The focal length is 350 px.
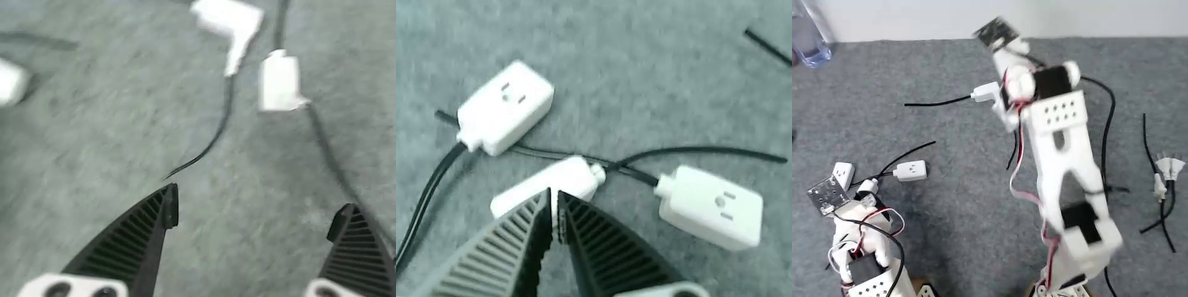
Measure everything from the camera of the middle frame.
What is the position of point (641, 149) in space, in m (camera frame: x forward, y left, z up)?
(0.177, -0.024, -0.001)

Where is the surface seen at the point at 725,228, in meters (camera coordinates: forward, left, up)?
(0.154, -0.057, -0.034)

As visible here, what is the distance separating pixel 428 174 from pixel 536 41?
8.9 centimetres

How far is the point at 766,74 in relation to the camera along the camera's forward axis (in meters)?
0.222

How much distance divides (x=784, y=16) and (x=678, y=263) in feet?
0.632

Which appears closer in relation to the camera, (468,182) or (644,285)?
(644,285)

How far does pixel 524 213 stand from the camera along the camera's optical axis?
4.36 inches

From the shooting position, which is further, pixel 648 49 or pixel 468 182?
pixel 648 49

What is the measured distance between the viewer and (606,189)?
164mm

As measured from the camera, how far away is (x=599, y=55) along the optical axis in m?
0.192

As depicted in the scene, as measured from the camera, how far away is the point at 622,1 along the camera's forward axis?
21.1cm

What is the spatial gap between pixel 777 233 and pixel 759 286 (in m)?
0.029

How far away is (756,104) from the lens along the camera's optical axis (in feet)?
0.687

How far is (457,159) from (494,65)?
53 mm

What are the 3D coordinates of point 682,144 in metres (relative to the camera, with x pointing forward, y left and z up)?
(0.186, -0.047, 0.002)

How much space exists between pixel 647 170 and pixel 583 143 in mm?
35

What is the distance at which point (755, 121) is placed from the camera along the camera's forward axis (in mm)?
204

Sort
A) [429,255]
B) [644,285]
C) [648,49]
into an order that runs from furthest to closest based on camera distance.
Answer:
[648,49] > [429,255] > [644,285]

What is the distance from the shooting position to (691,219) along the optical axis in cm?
15.4

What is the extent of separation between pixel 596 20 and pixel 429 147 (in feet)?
0.383

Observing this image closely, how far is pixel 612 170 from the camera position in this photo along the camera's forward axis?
16.4 cm

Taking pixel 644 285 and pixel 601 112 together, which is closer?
pixel 644 285

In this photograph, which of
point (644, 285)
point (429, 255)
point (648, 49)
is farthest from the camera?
point (648, 49)
